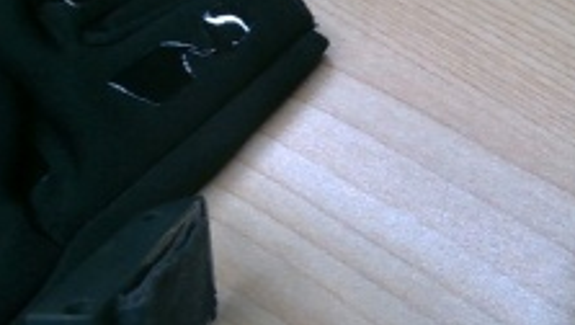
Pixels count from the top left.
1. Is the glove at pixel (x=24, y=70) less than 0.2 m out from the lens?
yes
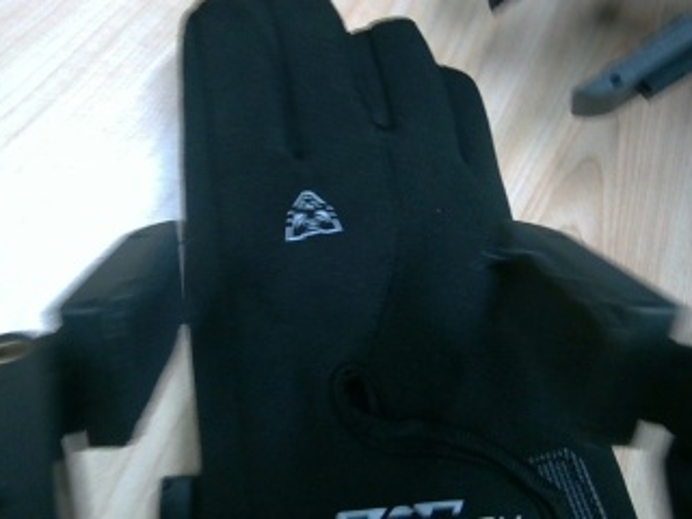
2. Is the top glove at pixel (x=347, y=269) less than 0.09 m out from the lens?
no
